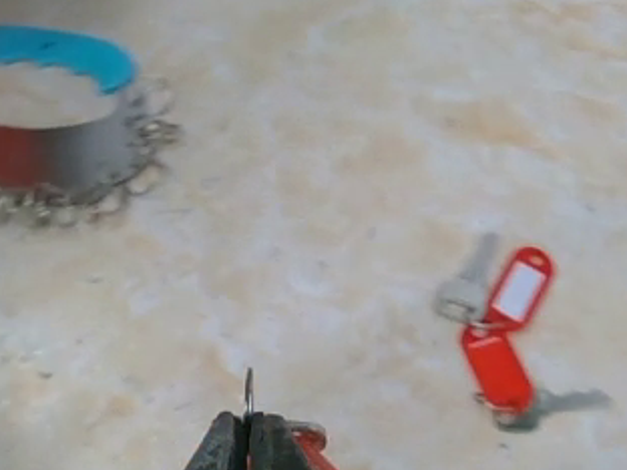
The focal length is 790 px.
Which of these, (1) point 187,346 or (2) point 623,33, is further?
(2) point 623,33

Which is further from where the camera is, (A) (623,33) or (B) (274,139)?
(A) (623,33)

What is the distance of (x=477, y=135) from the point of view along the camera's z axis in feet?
1.423

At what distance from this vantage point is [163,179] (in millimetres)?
424

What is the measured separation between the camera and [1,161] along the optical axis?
1.411 feet

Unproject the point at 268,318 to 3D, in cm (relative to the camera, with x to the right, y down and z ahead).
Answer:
(-2.2, 4.1, 38.0)

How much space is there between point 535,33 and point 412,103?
8.8 centimetres

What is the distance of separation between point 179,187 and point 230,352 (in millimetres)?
100

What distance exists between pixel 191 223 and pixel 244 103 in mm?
83

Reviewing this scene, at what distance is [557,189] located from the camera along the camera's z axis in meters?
0.414

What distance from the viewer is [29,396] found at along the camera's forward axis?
0.361 metres

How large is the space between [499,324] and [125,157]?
0.215 metres

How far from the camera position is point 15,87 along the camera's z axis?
1.513ft

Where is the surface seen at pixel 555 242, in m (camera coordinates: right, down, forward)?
(0.120, 0.004, 0.398)

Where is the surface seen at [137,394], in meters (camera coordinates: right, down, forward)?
(-0.082, 0.075, 0.360)

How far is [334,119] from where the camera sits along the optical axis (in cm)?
44.2

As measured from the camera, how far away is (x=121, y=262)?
398mm

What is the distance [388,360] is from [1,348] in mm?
188

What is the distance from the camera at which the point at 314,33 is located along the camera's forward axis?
18.74 inches

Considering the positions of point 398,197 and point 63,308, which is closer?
point 63,308

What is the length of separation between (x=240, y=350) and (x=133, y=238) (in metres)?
0.086

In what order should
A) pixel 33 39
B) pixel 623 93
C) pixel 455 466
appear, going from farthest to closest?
pixel 33 39 → pixel 623 93 → pixel 455 466

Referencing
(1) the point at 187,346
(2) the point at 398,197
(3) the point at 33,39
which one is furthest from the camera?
(3) the point at 33,39
